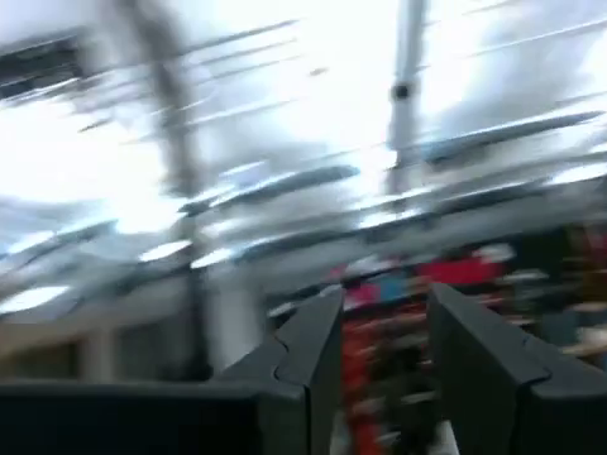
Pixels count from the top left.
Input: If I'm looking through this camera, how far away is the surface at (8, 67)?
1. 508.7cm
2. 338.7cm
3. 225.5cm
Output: 3. 225.5cm
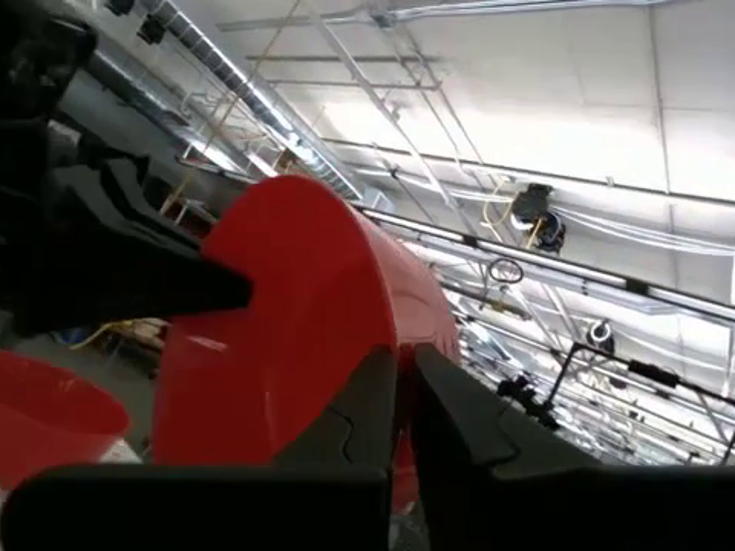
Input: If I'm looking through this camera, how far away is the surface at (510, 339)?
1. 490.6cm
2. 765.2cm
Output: 1. 490.6cm
